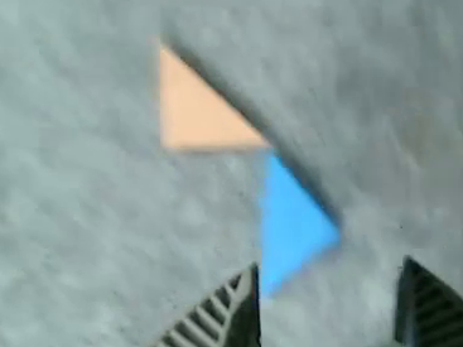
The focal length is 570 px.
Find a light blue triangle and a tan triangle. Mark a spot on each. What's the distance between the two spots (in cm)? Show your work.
Light blue triangle: pixel (298, 230), depth ≈ 17.6 cm
Tan triangle: pixel (199, 120), depth ≈ 18.5 cm
Offset across the image ≈ 4.7 cm
Depth offset = 18.5 − 17.6 = 0.9 cm
Straight-line distance = √(offset across the image² + depth offset²) = √(4.7² + 0.9²) = 4.8 cm
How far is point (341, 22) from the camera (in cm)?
18.0
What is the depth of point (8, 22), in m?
0.196
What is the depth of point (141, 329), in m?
0.195
